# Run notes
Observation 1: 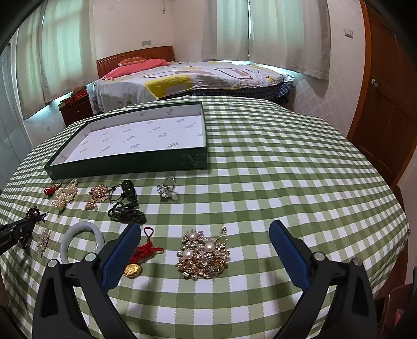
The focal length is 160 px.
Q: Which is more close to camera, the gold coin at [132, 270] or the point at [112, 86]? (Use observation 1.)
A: The gold coin at [132, 270]
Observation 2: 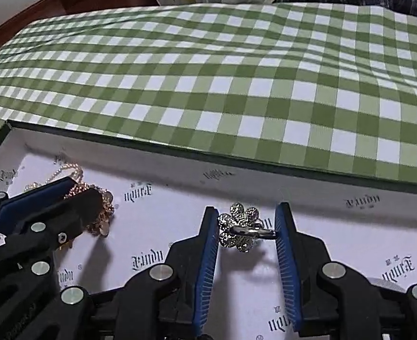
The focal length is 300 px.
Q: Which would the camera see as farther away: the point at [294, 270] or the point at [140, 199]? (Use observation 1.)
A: The point at [140, 199]
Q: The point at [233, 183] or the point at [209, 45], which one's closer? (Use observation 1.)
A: The point at [233, 183]
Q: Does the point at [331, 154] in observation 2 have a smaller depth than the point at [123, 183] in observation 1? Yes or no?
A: Yes
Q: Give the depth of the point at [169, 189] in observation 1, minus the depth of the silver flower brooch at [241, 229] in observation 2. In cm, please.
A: 7.8 centimetres
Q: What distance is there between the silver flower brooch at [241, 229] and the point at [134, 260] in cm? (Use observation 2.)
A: 6.3 centimetres
